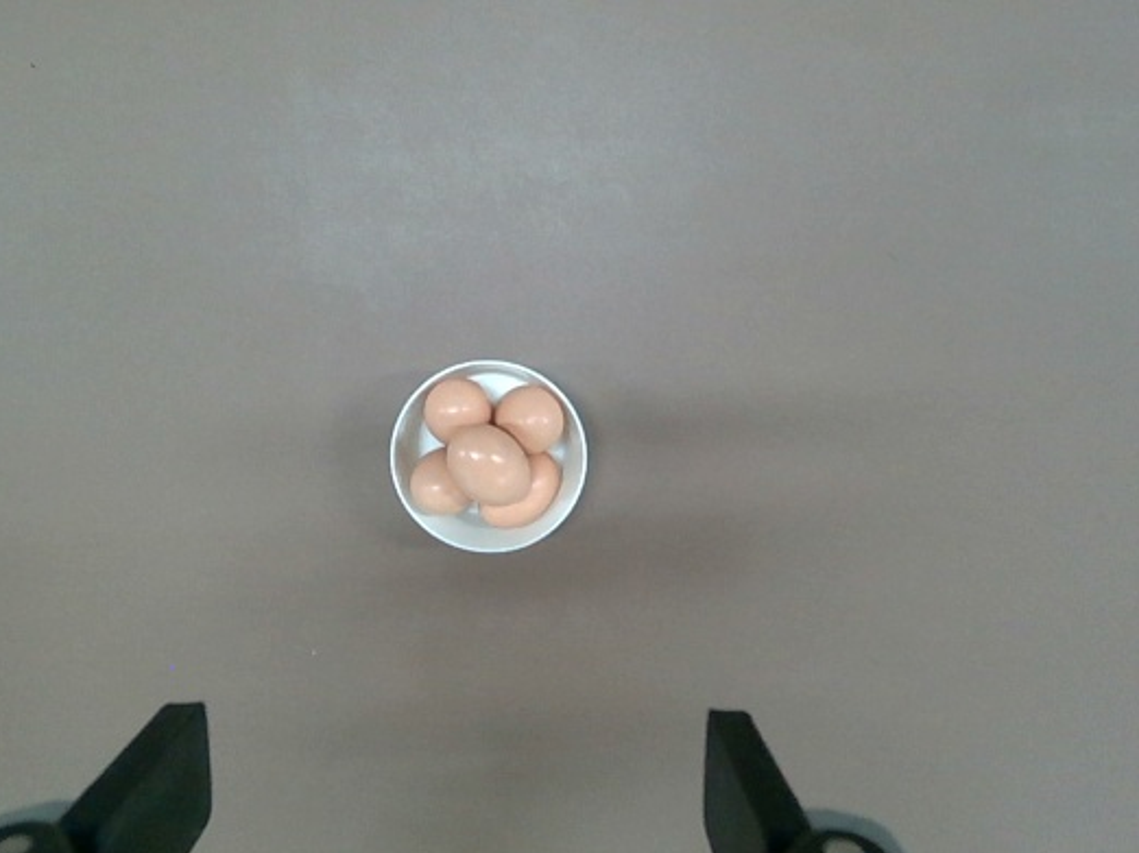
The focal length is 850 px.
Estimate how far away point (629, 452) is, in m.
0.56
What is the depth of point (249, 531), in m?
0.57
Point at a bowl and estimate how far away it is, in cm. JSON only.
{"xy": [463, 531], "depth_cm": 52.5}
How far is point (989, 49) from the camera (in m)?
0.51
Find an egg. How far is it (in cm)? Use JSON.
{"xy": [487, 465], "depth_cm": 48.9}
